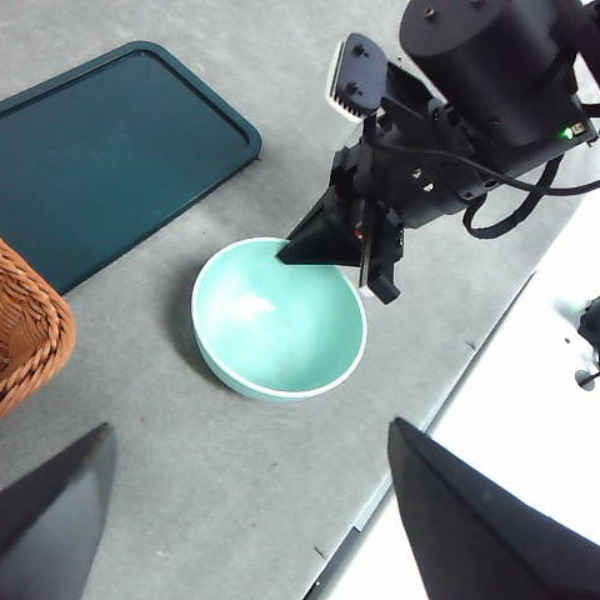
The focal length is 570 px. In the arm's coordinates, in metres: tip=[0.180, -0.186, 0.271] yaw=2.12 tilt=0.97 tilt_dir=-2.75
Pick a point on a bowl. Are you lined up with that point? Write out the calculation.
Bowl: at (279, 328)
Where the gripper would land if lowered straight down: (160, 590)
Offset right in the picture ≈ 0.073 m
Offset up in the picture ≈ 0.178 m
Picture right, in the arm's axes = (cos(yaw), sin(yaw)) = (cos(2.12), sin(2.12)) = (-0.522, 0.853)
Picture up, in the arm's axes = (-sin(yaw), cos(yaw)) = (-0.853, -0.522)
Move = offset right × picture right + offset up × picture up = 0.073 × (-0.522, 0.853) + 0.178 × (-0.853, -0.522) = (-0.190, -0.031) m
Goal = tip + move = (0.180, -0.186) + (-0.190, -0.031) = (-0.010, -0.217) m
Distance to move = √((-0.190)² + (-0.031)²) = 0.193 m
Lined up (within 0.02 m)? 0.193 ≥ 0.02, so no
